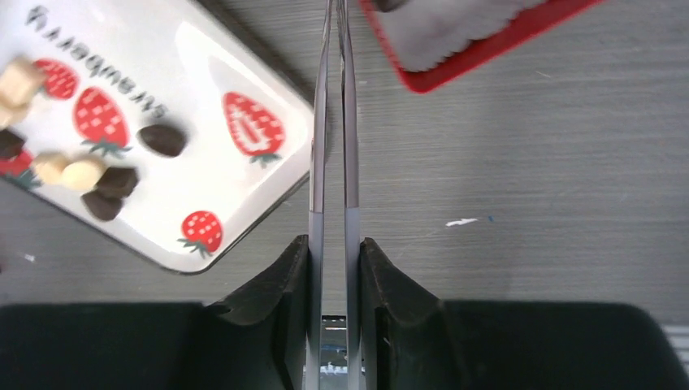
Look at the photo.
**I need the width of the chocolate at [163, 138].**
2.3 centimeters

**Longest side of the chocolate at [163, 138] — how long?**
3.6 centimeters

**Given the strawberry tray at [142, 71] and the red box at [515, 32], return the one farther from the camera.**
the strawberry tray

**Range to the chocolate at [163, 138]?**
28.6 centimeters

